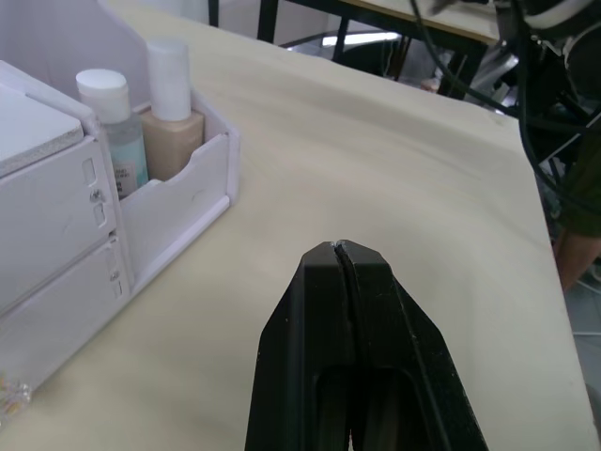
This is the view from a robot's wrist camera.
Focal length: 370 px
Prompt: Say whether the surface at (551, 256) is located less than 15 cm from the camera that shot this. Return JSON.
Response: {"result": false}

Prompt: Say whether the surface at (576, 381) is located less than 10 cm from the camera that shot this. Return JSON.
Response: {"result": false}

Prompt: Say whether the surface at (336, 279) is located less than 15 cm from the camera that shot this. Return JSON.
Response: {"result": true}

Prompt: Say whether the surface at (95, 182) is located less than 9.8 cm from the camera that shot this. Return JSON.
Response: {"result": false}

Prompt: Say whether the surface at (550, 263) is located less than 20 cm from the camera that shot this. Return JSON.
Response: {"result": false}

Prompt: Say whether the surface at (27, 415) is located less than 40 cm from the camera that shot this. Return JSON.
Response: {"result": true}

